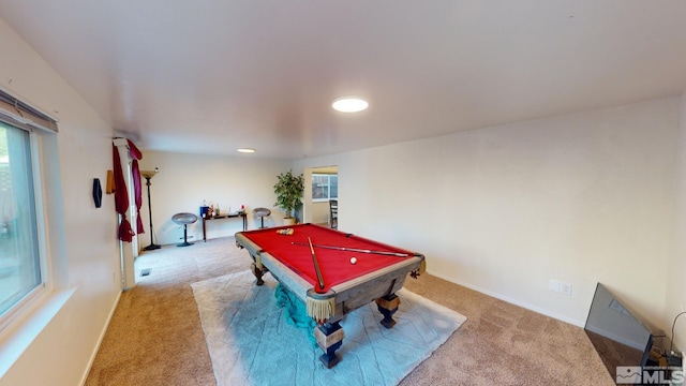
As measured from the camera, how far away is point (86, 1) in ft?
2.73

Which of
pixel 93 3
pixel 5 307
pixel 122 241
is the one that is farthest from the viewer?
pixel 122 241

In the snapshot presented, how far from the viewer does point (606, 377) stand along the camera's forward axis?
1.67 meters

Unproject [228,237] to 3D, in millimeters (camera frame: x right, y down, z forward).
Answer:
(-2899, 1130, 5852)

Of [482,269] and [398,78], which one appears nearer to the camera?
[398,78]

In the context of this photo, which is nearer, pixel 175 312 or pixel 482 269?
pixel 175 312

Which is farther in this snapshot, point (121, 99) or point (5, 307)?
point (121, 99)

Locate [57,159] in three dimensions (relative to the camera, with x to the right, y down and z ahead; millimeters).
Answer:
(-1776, -210, 1433)

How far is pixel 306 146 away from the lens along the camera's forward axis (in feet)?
14.0

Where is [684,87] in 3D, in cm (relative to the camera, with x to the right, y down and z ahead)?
(244, -75, 164)

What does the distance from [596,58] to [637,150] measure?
1.42 meters

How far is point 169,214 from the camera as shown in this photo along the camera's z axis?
525 centimetres

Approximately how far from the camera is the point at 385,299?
2.22 meters

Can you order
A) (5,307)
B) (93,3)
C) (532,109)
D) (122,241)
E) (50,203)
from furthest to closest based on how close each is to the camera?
1. (122,241)
2. (532,109)
3. (50,203)
4. (5,307)
5. (93,3)

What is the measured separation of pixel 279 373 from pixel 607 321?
281 centimetres

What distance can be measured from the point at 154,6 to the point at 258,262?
6.84 ft

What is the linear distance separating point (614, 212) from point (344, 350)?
272 centimetres

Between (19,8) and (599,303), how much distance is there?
4.16m

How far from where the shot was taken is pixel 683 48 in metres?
1.16

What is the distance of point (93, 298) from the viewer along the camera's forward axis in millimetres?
1906

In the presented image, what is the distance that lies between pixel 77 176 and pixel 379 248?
2.63 meters

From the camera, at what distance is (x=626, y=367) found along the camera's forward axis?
5.56 ft

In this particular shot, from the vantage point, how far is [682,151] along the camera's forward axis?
5.69 feet
